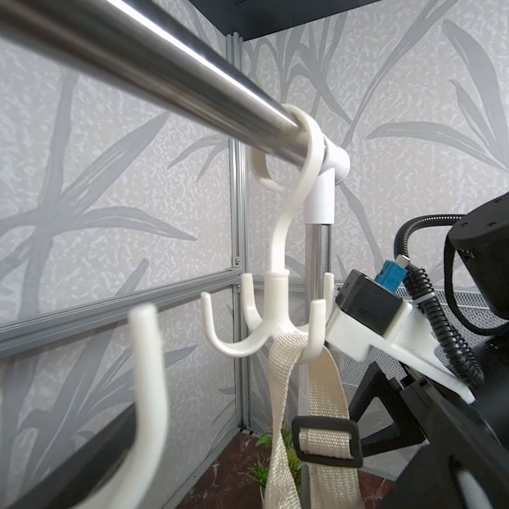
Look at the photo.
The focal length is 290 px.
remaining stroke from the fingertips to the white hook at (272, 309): 6.8 cm
